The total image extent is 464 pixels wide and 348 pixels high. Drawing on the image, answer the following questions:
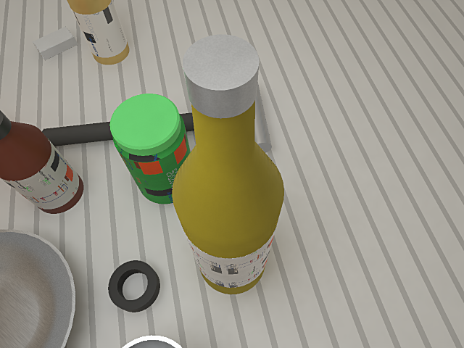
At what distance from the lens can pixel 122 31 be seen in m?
0.529

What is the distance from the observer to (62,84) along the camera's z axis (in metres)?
0.533

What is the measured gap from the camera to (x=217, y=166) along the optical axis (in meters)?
0.181

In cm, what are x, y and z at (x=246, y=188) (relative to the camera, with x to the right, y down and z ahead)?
(0.8, 0.8, 19.7)

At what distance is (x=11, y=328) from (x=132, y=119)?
0.254 m

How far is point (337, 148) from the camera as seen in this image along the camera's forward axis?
472 mm

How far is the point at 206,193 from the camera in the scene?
0.200 metres

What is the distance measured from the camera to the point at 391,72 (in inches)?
21.06

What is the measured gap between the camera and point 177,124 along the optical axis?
0.339 m

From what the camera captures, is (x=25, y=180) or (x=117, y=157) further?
(x=117, y=157)

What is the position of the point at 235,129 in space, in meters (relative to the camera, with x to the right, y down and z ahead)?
(0.002, -0.020, 0.156)

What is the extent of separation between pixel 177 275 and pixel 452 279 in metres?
0.304

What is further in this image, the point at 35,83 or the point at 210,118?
the point at 35,83

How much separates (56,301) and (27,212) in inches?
4.93

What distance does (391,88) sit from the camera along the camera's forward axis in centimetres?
52.0

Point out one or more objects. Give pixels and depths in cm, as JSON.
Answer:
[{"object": "bottle", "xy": [226, 167], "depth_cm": 18.2}, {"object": "jar", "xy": [151, 143], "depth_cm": 32.7}]

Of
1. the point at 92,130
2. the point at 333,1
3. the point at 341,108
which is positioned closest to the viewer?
the point at 92,130

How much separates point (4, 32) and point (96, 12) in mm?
231
